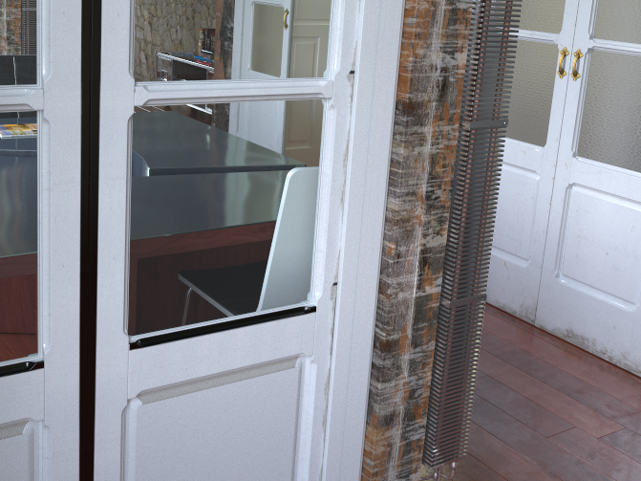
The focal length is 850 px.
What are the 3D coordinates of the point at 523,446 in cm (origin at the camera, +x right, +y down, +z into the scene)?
(62, 62, 269)

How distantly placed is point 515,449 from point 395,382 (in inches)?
37.8

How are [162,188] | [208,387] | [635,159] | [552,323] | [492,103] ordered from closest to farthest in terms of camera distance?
[162,188] < [208,387] < [492,103] < [635,159] < [552,323]

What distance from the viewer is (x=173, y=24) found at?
1.36 meters

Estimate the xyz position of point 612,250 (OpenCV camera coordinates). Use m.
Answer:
(1.09, 0.03, 3.23)

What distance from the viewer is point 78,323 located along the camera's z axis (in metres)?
1.41

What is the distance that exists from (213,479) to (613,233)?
6.75ft

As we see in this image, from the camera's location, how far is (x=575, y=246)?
3.37m

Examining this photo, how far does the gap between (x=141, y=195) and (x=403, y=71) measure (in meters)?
0.58

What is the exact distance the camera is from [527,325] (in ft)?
11.8

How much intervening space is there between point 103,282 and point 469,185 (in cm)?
80

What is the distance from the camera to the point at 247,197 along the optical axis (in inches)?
61.1

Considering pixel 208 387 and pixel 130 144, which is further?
pixel 208 387

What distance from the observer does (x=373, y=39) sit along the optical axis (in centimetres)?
158

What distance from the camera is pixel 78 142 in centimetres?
131

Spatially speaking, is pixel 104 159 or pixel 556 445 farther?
pixel 556 445

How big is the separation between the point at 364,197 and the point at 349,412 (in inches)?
18.6

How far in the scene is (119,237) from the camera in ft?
4.61

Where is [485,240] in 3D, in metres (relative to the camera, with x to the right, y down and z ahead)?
(0.36, 0.00, 1.87)

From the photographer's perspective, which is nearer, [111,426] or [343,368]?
[111,426]

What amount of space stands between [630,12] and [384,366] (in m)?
1.88

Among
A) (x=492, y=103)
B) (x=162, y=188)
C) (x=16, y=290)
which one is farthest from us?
(x=492, y=103)

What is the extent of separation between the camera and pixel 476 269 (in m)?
1.88
